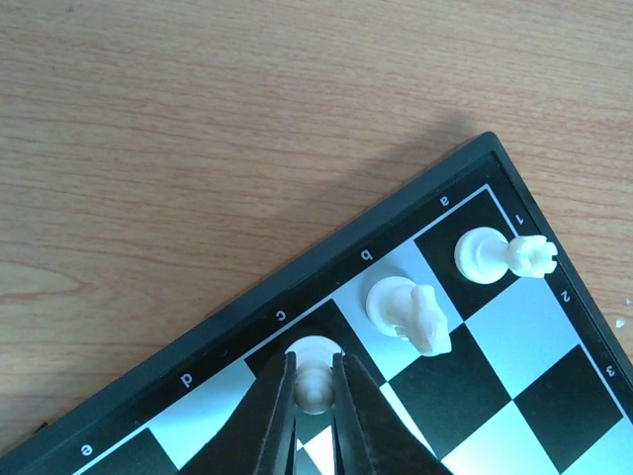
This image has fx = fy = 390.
What is the separation between the fingertips and the rook?
=> 63 mm.
Need to know: does aligning with the knight require a leftward move of the jaws? True or false?
=> False.
how far is the knight in front of gripper along the direction its pointing
=> 10 mm.
gripper cam: up or down to line up with the knight?
=> Up.
